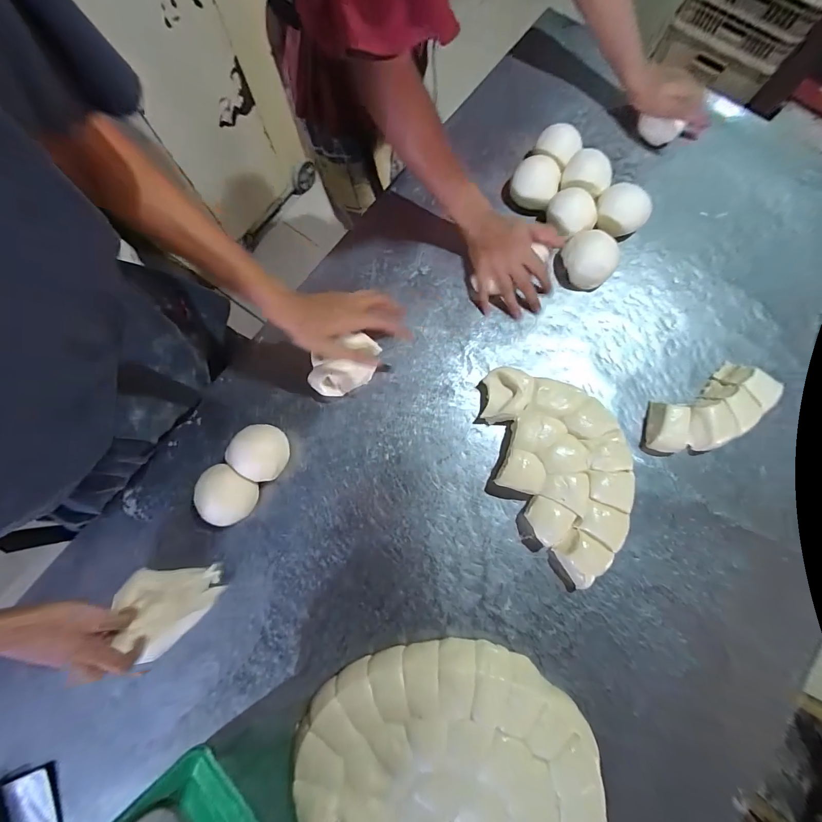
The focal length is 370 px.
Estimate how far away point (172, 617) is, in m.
0.45
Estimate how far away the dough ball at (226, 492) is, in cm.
51.4
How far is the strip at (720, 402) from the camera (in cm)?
52.7
